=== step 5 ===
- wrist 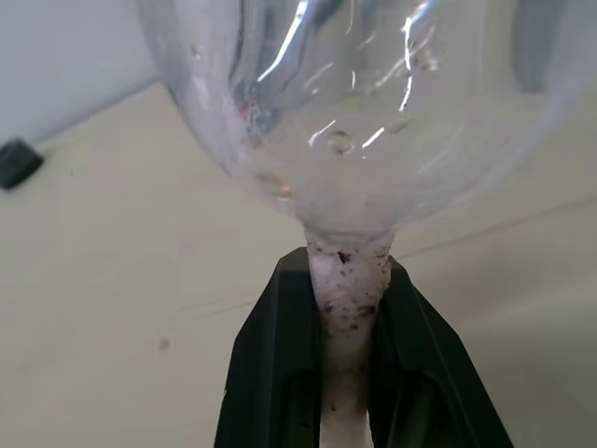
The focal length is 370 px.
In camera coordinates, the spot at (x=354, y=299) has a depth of 2.6 in.
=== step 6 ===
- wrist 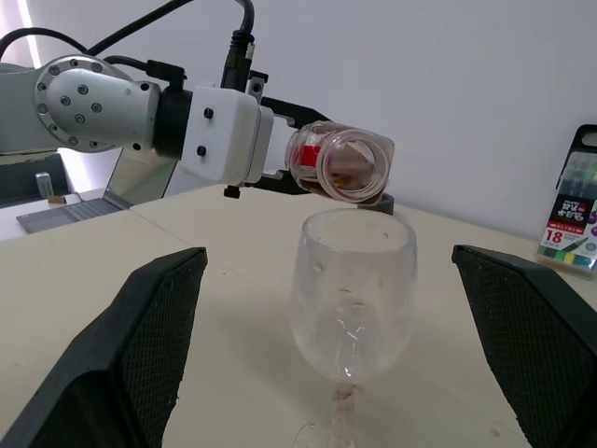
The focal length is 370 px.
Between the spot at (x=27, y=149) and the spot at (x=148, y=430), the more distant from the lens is the spot at (x=27, y=149).
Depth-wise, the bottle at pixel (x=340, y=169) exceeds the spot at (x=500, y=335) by 5.1 in.
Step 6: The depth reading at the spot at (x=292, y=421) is 10.8 in.
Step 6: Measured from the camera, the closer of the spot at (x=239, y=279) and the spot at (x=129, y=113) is the spot at (x=129, y=113).
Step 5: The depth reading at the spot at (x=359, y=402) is 2.7 in.
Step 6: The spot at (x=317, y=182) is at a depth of 8.7 in.
